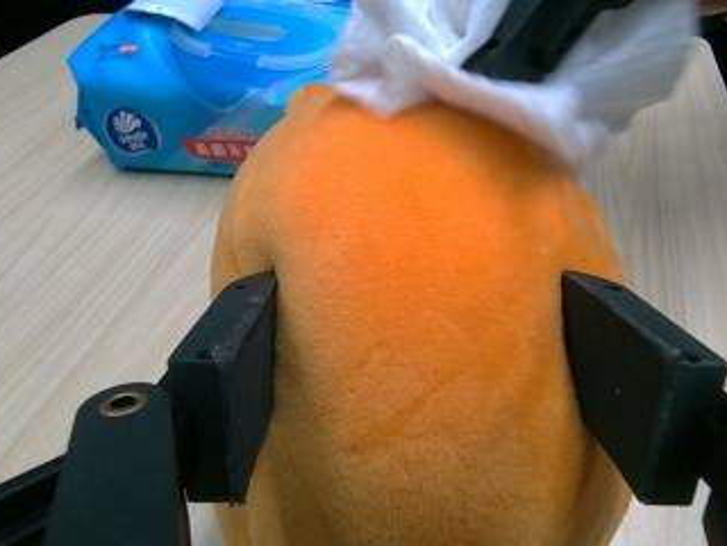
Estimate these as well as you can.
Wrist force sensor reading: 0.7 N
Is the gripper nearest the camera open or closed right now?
Open, around an object
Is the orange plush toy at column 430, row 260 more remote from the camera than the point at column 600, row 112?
No.
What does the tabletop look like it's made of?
Light wood or wood laminate
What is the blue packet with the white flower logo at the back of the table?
A pack of wipes
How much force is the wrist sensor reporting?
The wrist sensor is reporting a force of 0.7 N.
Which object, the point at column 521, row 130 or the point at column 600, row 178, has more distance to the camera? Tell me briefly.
Probably the point at column 600, row 178.
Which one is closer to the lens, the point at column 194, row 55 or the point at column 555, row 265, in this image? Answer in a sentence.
The nearer one is the point at column 555, row 265.
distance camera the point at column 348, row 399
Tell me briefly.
7.7 centimeters or so.
